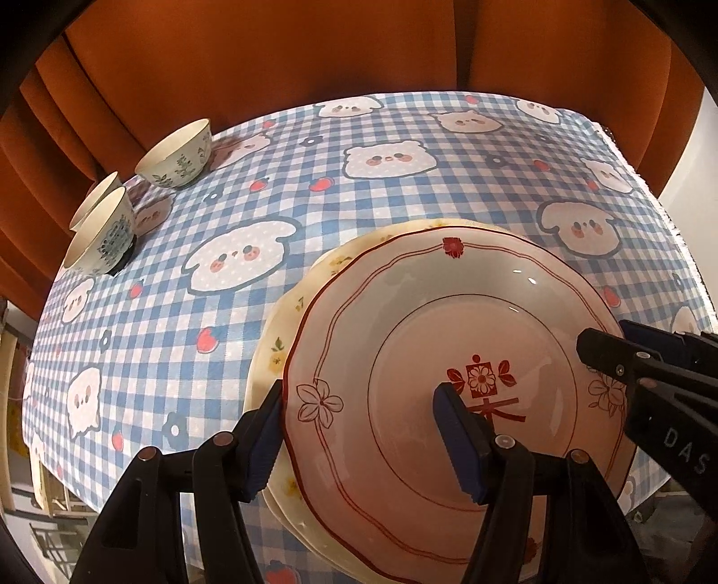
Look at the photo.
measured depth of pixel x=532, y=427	11.2 cm
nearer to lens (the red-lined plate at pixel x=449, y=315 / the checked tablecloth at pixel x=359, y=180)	the red-lined plate
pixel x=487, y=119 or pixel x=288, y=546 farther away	pixel x=487, y=119
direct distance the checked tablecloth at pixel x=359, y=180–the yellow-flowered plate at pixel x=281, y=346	19.9 cm
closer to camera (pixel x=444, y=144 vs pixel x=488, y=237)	pixel x=488, y=237
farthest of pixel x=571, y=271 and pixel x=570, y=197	pixel x=570, y=197
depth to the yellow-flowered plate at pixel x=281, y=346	12.9 cm
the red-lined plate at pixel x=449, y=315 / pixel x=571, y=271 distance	8.0 cm
